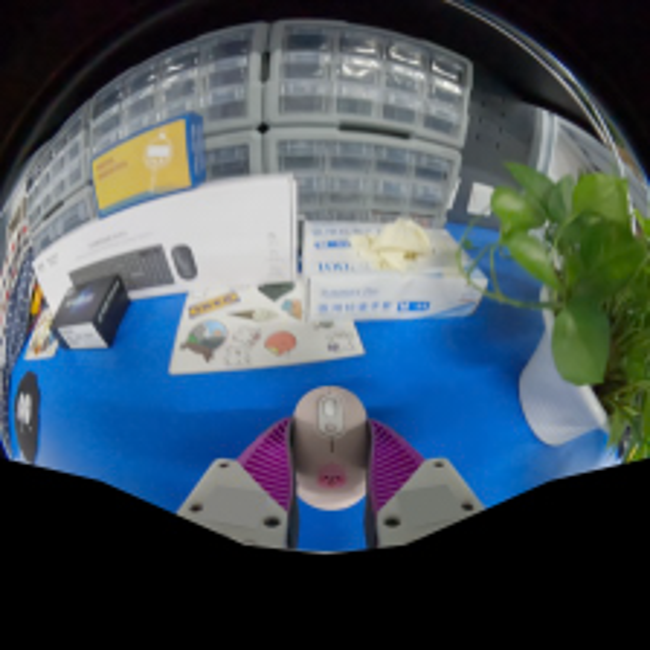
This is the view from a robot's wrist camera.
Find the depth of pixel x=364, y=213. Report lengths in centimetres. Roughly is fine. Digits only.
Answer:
35
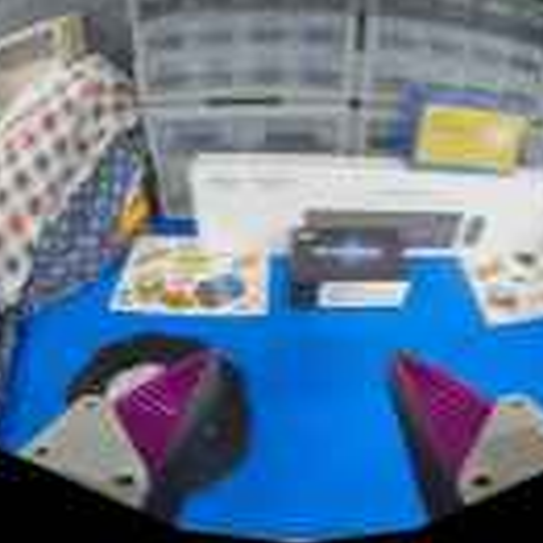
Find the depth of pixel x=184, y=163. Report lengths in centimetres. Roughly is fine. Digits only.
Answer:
50
